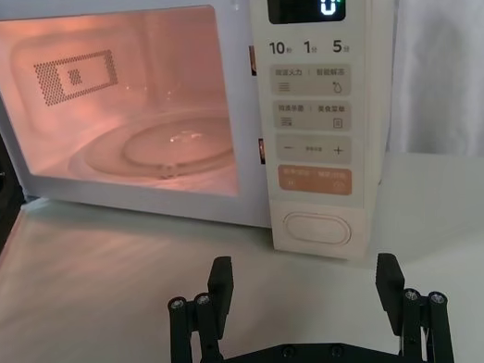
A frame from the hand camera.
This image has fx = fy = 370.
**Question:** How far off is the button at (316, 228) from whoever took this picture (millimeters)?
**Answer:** 306

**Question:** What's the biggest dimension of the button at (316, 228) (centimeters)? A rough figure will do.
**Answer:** 5

